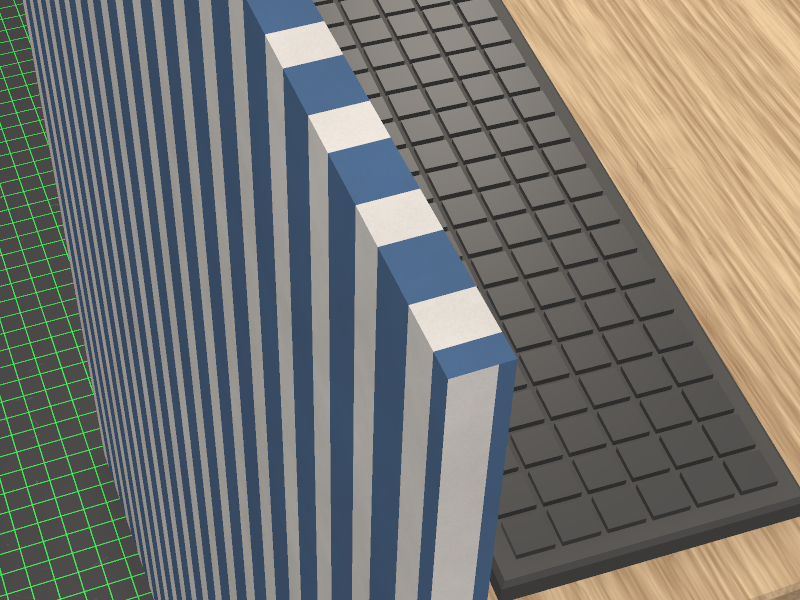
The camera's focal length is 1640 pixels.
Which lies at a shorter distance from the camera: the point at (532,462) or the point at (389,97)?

the point at (532,462)

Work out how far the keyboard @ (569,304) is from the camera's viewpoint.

0.71 m

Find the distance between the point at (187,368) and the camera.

0.90 m

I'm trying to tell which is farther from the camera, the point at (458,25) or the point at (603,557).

the point at (458,25)

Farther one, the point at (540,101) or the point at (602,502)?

the point at (540,101)

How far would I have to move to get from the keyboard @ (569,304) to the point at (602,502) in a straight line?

0.11 m

